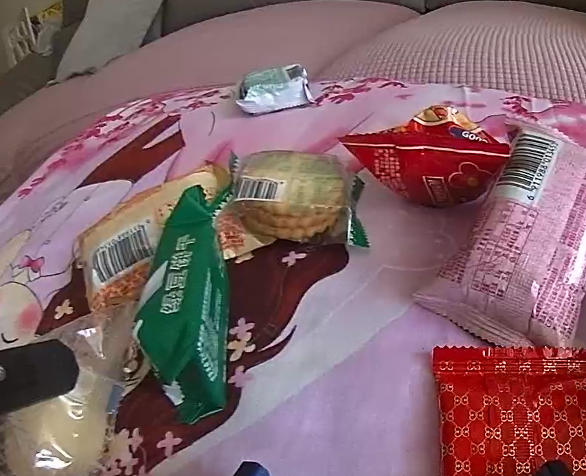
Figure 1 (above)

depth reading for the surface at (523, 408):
11.0cm.
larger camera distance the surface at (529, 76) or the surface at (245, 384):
The surface at (529, 76).
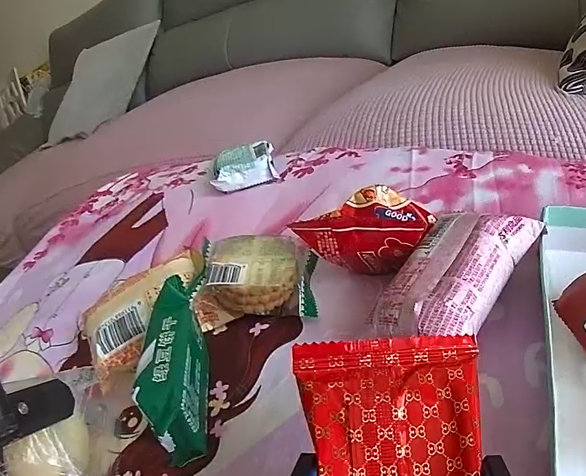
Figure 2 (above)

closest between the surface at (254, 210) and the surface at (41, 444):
The surface at (41, 444).
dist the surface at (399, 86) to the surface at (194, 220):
35.6cm.
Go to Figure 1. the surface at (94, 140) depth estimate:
41.2cm.
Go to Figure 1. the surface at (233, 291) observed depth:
19.6cm.
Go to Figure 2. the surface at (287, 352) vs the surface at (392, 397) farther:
The surface at (287, 352).
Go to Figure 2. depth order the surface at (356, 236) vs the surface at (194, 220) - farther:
The surface at (194, 220).
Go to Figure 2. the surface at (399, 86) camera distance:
55.6cm.
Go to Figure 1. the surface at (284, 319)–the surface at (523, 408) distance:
9.9cm.
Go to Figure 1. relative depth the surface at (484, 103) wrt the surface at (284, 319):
11.1cm.
